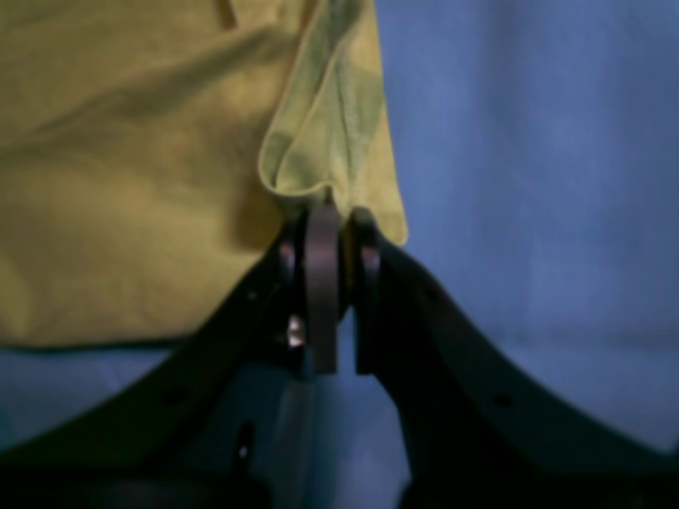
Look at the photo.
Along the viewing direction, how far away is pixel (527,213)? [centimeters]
13.9 centimeters.

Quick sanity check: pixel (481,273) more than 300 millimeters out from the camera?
Nope.

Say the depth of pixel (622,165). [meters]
0.133 meters.

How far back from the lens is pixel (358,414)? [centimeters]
13.6 centimeters.

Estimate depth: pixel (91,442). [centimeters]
4.8 centimeters.

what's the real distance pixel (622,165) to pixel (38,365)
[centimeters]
23.2 centimeters.

